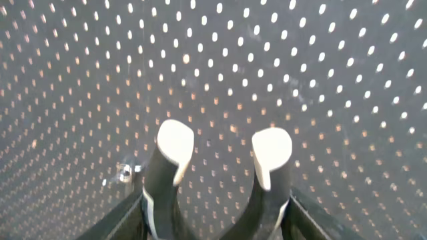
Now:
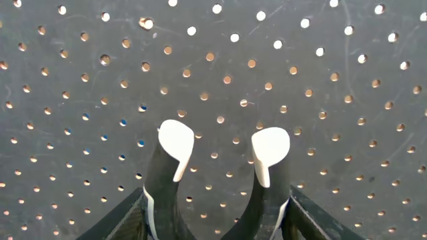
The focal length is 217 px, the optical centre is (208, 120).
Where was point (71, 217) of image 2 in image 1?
hidden
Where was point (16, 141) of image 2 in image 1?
hidden
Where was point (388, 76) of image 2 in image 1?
[371, 162]
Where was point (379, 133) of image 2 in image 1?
[364, 192]
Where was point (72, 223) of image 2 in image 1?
hidden
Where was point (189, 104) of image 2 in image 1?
[249, 165]
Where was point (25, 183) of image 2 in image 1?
hidden
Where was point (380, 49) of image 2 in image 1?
[366, 148]
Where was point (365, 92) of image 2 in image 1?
[356, 169]
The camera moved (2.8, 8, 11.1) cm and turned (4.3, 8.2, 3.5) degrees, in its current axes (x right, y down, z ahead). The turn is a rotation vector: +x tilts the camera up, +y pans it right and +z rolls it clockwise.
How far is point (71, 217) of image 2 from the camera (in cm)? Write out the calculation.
Match in image 1: hidden, so can't triangulate
Depth ~ 17.2 cm
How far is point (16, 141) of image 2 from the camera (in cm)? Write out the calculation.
Match in image 1: hidden, so can't triangulate
Depth ~ 15.5 cm
